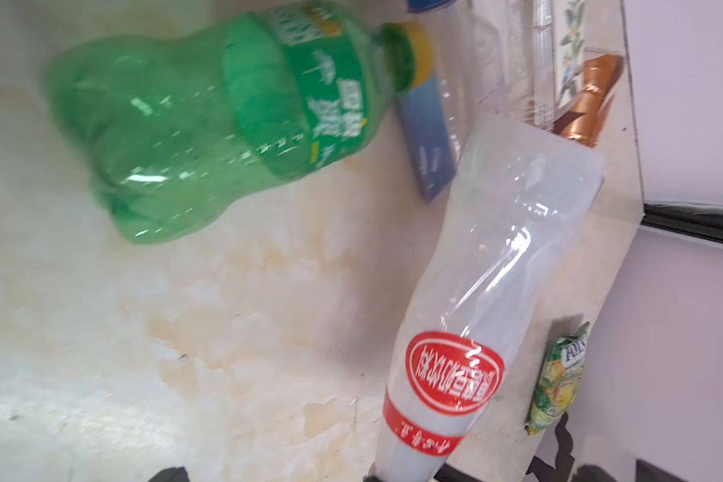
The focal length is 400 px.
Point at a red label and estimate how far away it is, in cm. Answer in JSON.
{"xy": [456, 369], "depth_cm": 16.7}
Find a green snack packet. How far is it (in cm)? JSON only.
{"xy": [564, 364], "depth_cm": 58.1}
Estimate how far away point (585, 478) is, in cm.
8.8
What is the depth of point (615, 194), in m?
0.603
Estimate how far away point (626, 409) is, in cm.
70.7
